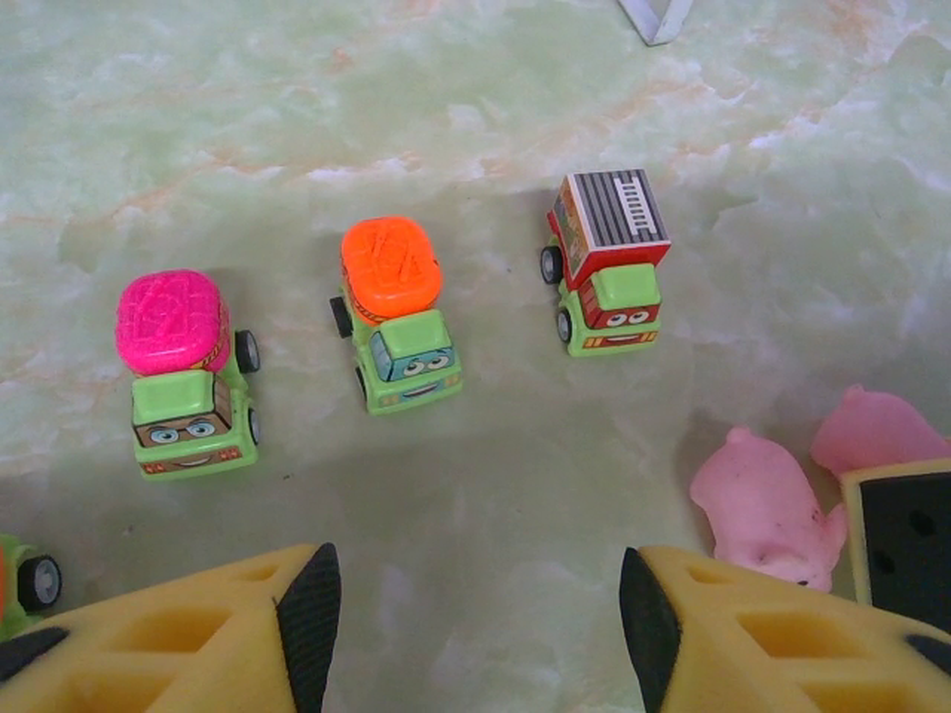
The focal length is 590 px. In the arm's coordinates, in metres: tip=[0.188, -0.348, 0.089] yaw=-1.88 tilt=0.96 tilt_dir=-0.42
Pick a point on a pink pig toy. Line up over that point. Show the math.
Pink pig toy: at (770, 528)
Where the gripper would land: (443, 576)
Gap right in the picture: about 0.083 m
Gap up in the picture: about 0.012 m
Picture right, in the arm's axes = (cos(yaw), sin(yaw)) = (cos(-1.88), sin(-1.88)) = (-0.304, -0.953)
Picture up, in the arm's axes = (-sin(yaw), cos(yaw)) = (0.953, -0.304)
Move = gap right * picture right + gap up * picture up = 0.083 * (-0.304, -0.953) + 0.012 * (0.953, -0.304) = (-0.014, -0.083) m
Target = tip + move = (0.188, -0.348) + (-0.014, -0.083) = (0.174, -0.431) m
Distance to move = sqrt((-0.014)^2 + (-0.083)^2) = 0.084 m
Lined up to begin with (within 0.02 m)? 0.084 >= 0.02, so no
